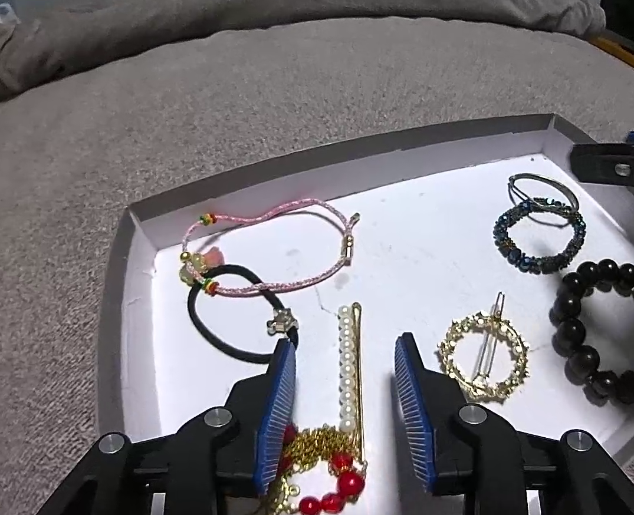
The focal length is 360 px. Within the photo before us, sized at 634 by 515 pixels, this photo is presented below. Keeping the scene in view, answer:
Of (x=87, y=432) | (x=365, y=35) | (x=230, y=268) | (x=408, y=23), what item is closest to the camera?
(x=87, y=432)

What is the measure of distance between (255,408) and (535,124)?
250mm

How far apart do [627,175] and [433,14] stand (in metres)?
0.640

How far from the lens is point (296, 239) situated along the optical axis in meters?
0.188

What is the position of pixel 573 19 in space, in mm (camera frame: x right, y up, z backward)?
(609, 590, -572)

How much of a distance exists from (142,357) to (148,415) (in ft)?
0.086

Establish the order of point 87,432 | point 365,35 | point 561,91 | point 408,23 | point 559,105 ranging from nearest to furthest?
point 87,432 < point 559,105 < point 561,91 < point 365,35 < point 408,23

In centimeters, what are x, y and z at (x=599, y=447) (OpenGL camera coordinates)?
(6.3, -4.4, -5.5)

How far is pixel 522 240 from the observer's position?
176mm

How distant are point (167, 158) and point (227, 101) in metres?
0.101

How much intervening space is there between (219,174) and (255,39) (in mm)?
413

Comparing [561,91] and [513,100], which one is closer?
[513,100]

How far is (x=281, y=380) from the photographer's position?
98 millimetres

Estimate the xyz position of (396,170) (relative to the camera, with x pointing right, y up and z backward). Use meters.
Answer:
(0.046, 0.051, -0.206)

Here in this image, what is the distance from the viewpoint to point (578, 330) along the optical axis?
4.93 inches

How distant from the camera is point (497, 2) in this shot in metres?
0.551

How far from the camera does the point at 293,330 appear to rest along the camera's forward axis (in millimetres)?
151

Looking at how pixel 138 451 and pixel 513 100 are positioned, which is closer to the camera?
pixel 138 451

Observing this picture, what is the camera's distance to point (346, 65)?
1.214ft

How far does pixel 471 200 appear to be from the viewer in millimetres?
198

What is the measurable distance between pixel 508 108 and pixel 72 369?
0.392 metres

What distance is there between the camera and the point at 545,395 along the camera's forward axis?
120 mm

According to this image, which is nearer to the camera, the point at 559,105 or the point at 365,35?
the point at 559,105
